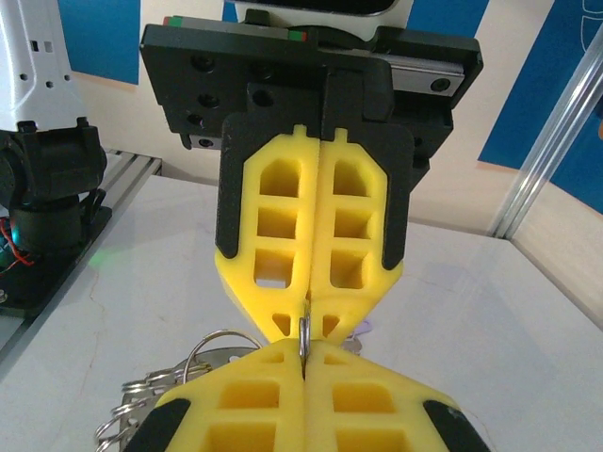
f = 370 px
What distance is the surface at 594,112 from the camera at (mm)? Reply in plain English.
Along the camera's viewing axis, the surface at 594,112 is 656 mm out.

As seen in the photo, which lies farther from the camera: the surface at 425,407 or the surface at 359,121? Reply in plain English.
Given the surface at 425,407 and the surface at 359,121, the farther one from the lens is the surface at 359,121.

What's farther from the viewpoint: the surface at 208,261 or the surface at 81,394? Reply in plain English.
Ranking the surface at 208,261 and the surface at 81,394 by depth, the farther comes out as the surface at 208,261.

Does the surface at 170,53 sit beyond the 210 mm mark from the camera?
no

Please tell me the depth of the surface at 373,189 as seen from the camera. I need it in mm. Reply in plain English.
In this image, the depth of the surface at 373,189 is roughly 102 mm.

